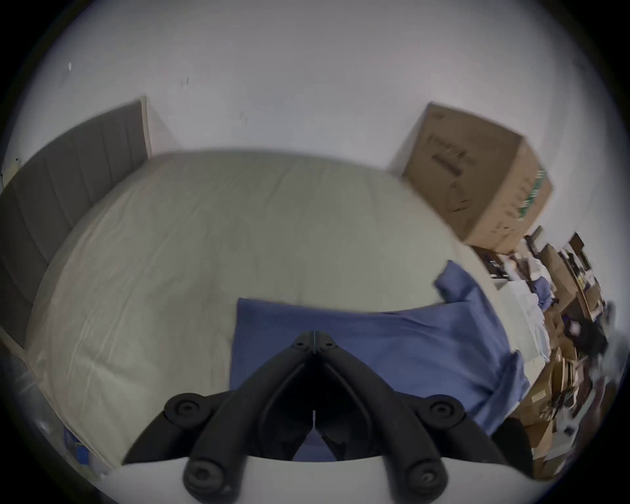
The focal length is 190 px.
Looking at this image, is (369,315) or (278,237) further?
(278,237)

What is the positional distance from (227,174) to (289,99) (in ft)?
1.57

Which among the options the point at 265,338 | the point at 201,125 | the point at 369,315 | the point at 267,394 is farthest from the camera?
the point at 201,125

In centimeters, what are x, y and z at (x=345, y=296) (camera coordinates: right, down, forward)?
(5.6, 8.1, 33.9)

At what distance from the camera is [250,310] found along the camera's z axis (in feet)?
0.92

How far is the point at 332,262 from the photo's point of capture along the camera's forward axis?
39.2 cm

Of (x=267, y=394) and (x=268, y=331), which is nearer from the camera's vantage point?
(x=267, y=394)

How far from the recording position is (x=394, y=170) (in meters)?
0.98

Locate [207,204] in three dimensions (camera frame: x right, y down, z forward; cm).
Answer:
(-30.1, -13.3, 45.2)

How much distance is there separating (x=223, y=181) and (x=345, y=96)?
26.95 inches

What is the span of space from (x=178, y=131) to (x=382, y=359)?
48.73 inches

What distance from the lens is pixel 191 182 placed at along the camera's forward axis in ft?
1.73

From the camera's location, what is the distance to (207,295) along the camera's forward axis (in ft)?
0.93

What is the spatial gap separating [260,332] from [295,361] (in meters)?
0.21

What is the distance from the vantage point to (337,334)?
10.99 inches

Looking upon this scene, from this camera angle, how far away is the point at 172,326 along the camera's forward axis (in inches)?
8.97

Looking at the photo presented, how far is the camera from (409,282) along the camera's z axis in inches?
15.50

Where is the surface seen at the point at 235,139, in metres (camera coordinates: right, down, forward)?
(-0.408, -0.576, 0.777)

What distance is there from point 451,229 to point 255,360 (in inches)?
31.88

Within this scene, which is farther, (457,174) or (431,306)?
(457,174)

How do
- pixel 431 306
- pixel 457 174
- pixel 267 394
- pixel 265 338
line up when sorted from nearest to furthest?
pixel 267 394
pixel 265 338
pixel 431 306
pixel 457 174

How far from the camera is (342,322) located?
11.69 inches

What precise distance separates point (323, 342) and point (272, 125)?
0.97 meters
